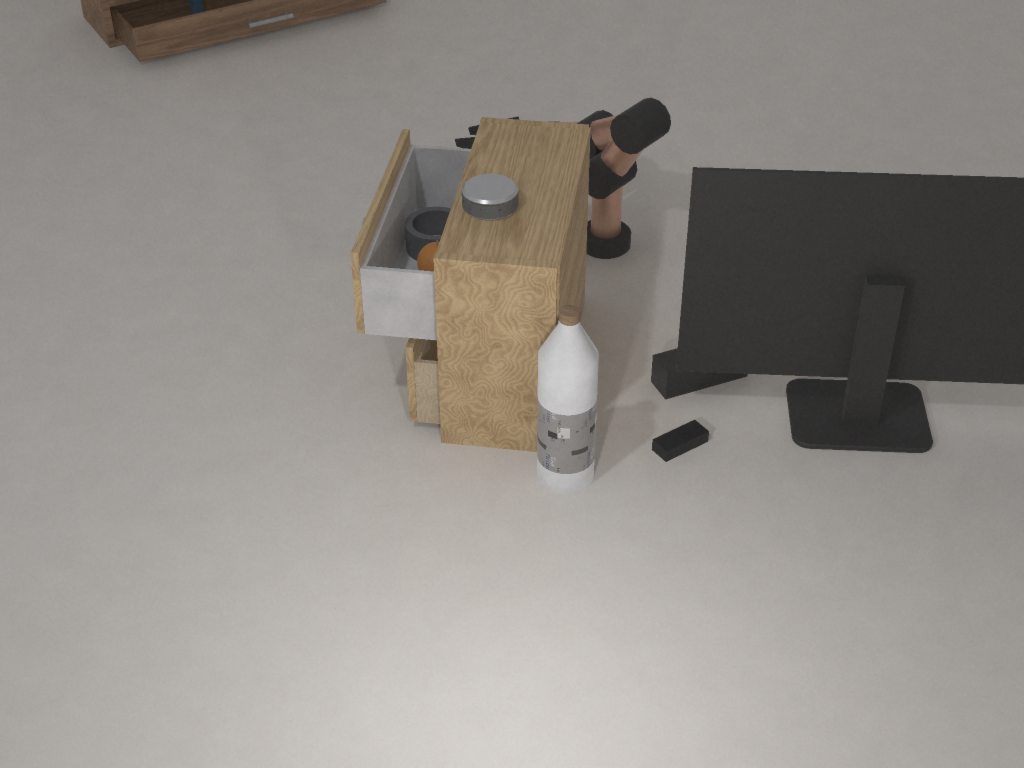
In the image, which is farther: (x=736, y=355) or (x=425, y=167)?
(x=425, y=167)

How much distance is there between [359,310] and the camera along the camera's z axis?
2.266m

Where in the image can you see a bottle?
(567, 406)

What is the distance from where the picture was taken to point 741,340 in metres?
2.337

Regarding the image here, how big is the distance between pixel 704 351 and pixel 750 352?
0.072 metres

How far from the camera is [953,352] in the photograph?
232.5 cm

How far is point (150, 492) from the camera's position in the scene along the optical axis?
7.500 feet

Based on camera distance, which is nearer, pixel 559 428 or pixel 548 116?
pixel 559 428

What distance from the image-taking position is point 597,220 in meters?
2.755

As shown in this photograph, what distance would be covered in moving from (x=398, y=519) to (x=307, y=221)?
0.856m

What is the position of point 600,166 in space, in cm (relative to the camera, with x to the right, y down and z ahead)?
(15.7, -38.6, 266.6)

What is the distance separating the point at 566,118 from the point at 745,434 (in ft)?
3.508

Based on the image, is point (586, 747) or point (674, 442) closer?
point (586, 747)

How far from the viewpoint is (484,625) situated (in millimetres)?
2073

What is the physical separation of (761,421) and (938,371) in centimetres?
28.6

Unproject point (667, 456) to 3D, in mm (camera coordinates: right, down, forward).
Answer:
(242, 113, 2332)

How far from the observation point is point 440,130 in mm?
3162

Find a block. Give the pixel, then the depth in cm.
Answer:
(680, 440), 234.5 cm

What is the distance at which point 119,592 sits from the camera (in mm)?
2123
